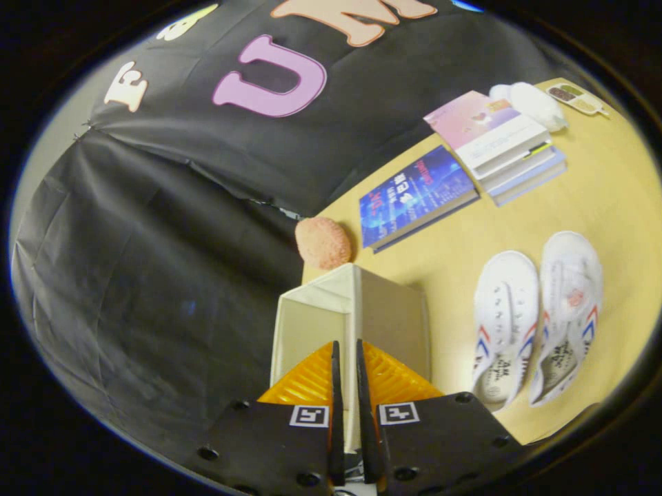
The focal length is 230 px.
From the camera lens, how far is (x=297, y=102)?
566mm

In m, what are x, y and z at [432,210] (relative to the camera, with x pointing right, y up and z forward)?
(0.176, 0.078, 0.366)

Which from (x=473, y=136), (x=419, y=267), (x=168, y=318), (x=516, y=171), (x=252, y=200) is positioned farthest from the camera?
(x=252, y=200)

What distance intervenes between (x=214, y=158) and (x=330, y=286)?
2.449 feet

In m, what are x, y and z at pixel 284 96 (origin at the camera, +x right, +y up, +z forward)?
(-0.155, 0.542, 0.544)

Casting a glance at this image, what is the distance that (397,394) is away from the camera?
0.077m

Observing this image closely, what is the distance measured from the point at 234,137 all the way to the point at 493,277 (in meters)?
0.861

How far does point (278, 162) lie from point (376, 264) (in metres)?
0.567

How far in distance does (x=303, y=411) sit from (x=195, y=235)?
778 mm

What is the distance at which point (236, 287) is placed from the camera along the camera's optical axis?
2.290 ft

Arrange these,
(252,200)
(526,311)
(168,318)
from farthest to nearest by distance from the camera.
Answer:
(252,200)
(168,318)
(526,311)

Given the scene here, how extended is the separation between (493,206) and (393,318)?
0.881 ft

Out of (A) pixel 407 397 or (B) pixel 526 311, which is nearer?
(A) pixel 407 397

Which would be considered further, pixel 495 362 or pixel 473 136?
pixel 473 136

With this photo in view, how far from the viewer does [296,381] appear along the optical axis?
0.299 feet

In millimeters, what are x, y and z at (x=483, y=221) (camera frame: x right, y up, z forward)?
(248, 53, 310)

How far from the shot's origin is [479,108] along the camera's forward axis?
0.276m

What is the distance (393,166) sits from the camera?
0.597m

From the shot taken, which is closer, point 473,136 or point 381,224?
point 473,136

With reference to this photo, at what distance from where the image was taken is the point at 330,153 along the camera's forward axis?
28.90 inches

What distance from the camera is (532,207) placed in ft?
0.773

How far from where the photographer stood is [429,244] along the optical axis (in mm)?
387

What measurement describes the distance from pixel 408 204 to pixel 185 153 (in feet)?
2.755
